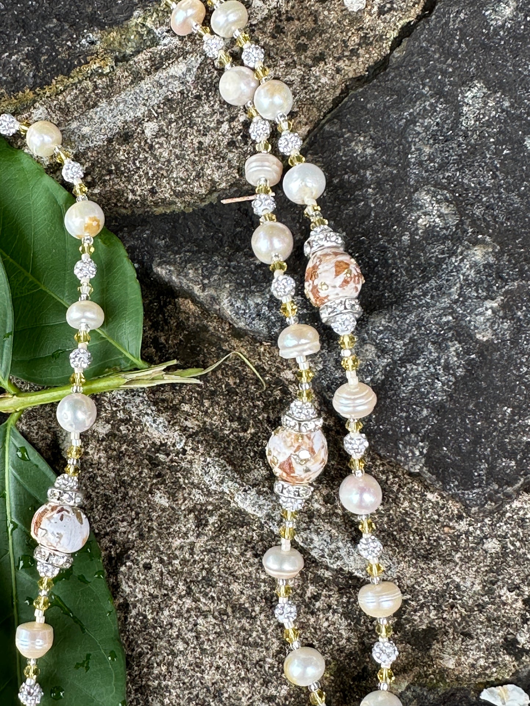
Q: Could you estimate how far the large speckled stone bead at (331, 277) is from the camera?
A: 191 millimeters.
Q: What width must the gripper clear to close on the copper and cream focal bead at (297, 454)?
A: 12 millimeters.
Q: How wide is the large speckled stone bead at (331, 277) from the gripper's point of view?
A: 11 millimeters.
